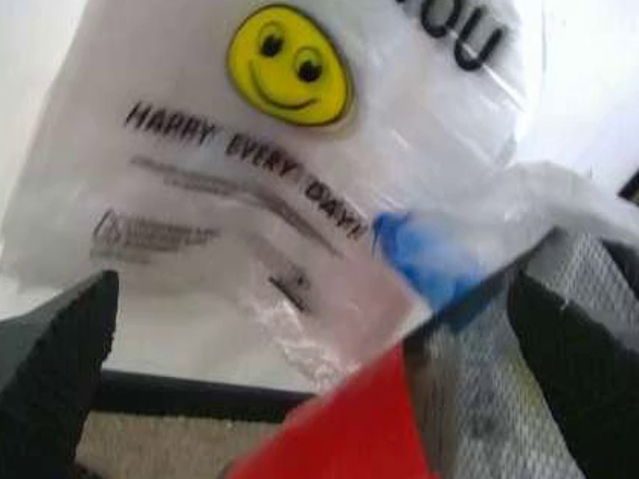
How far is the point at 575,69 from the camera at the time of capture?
0.54 metres

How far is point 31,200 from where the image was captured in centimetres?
28.3

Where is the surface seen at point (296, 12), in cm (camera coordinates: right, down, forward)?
(-1.7, -11.8, 35.4)

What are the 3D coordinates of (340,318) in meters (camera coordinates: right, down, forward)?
(0.019, 0.054, 0.451)

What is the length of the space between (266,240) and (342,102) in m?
0.11

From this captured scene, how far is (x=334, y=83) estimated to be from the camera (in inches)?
15.21

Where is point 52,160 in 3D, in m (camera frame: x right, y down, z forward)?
(-0.157, -0.035, 0.280)

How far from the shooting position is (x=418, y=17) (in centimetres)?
37.0

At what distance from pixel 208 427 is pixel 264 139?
0.33 meters

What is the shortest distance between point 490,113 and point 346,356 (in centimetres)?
19.4

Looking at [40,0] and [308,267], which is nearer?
[40,0]

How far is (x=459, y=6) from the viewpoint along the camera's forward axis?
36.3 cm

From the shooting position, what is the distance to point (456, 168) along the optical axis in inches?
15.64

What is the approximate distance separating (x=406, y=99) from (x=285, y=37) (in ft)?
0.32

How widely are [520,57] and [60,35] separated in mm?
317

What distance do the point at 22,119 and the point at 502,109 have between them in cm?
34.8

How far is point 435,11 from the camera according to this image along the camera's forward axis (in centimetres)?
36.7

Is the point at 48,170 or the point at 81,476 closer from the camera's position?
the point at 48,170

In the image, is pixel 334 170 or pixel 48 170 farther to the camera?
pixel 334 170

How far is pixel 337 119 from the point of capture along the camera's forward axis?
1.310 ft

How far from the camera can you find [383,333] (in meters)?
0.46
